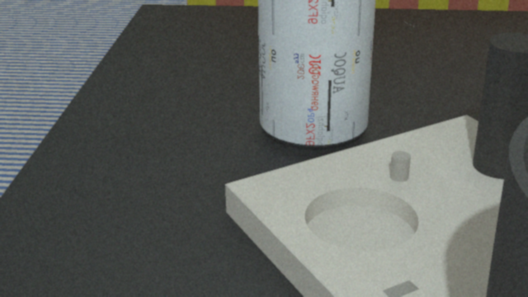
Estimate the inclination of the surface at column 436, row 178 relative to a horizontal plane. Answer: About 0°
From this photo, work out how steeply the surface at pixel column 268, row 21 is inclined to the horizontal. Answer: About 90°
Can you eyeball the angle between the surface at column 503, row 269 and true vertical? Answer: About 0°
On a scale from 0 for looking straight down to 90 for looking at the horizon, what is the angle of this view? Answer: About 61°
